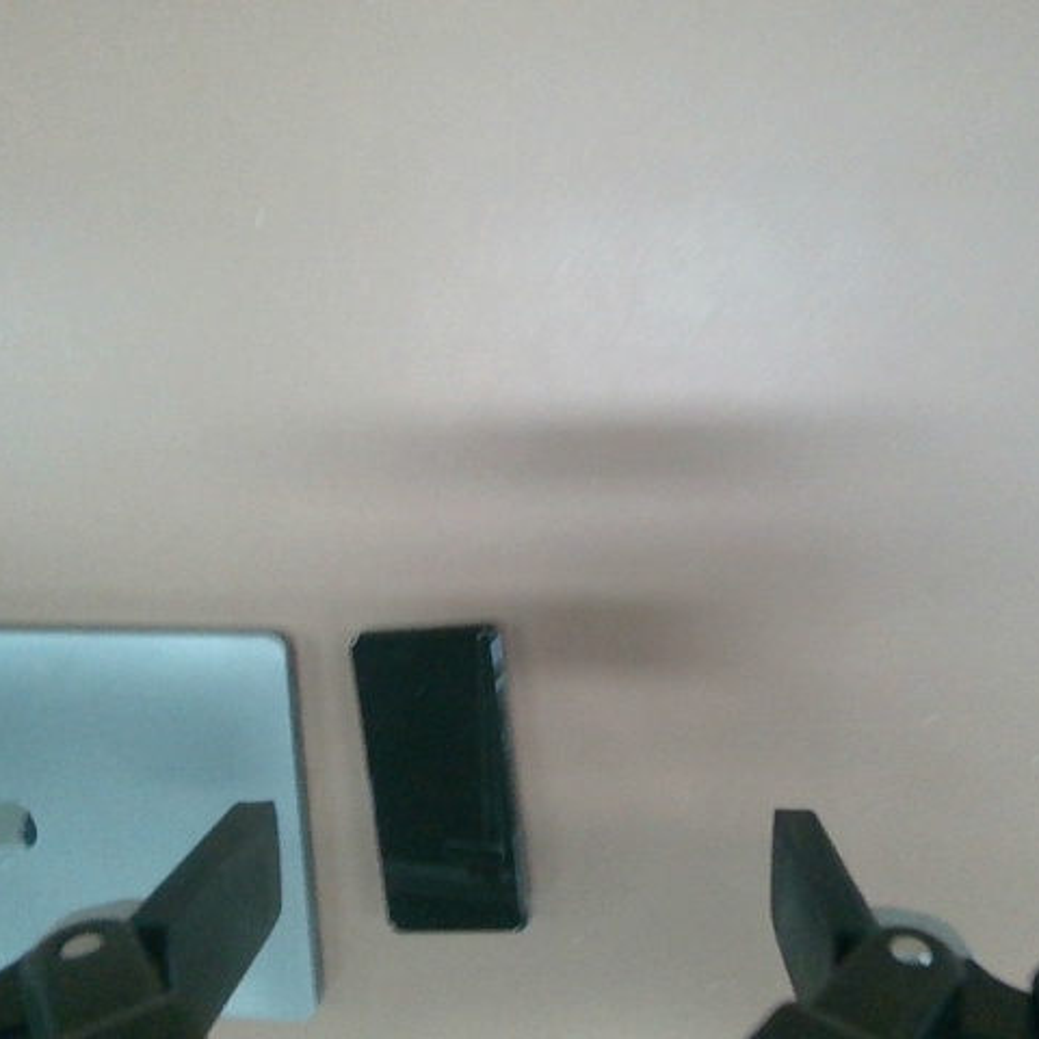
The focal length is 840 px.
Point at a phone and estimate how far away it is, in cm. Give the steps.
Location: (438, 771)
Opposite edges: (372, 788), (514, 773)
Size in pixels = sqrt((514 - 372)^2 + (788 - 773)^2) = 143 px
Real size: about 7.2 cm
Depth = focal length * real size / size in pixels = 840 * 7.2 / 143 = 42.3 cm
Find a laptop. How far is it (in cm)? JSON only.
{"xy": [98, 804], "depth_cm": 42.4}
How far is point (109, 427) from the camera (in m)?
0.40
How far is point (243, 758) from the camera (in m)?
0.41
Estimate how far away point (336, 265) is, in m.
0.38
